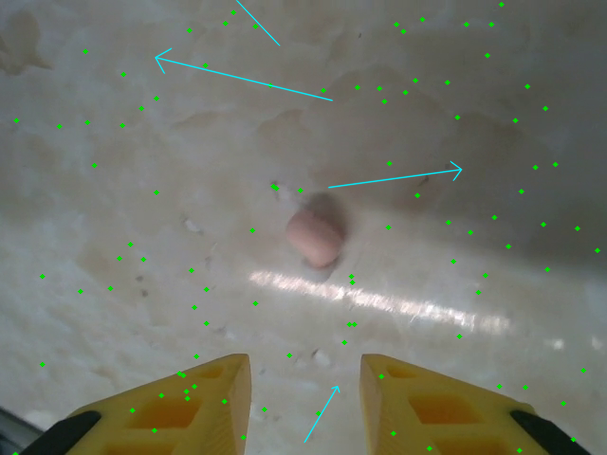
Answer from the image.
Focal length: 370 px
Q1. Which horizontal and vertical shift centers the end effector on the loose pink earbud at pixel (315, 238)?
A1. right by 0.4 cm; up by 1.3 cm

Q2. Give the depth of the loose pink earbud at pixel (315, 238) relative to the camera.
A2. 13.2 cm

